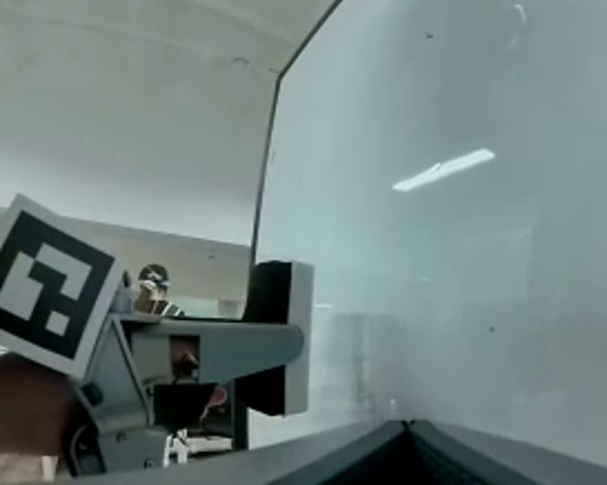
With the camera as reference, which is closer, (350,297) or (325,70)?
(350,297)

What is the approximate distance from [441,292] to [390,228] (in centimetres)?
7.7

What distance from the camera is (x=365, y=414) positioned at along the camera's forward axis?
0.806 ft

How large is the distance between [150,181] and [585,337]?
4.254m

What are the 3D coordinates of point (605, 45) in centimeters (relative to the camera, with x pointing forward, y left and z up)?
(11.4, -14.9, 10.9)

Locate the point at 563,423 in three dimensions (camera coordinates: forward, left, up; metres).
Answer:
(0.110, -0.114, -0.086)

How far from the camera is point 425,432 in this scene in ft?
0.283

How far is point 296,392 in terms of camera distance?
230mm

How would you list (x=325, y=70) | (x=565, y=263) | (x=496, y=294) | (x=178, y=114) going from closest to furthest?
(x=565, y=263)
(x=496, y=294)
(x=325, y=70)
(x=178, y=114)

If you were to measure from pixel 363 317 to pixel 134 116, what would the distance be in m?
4.177

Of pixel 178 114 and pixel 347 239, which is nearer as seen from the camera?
pixel 347 239

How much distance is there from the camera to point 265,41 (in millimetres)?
2989

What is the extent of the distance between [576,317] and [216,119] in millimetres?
4172

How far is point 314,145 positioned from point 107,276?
325mm

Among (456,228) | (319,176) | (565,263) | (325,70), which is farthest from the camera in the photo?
(325,70)

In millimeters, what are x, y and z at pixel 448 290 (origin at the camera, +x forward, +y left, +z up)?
(192, -88, -30)

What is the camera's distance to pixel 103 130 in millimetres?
3638

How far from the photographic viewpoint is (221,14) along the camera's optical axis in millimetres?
2760

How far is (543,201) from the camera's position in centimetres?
14.1

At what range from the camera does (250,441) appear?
485mm

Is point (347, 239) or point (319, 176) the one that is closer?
point (347, 239)

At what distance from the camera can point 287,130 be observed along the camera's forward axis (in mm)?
546

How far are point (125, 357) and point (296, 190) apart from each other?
1.083 feet
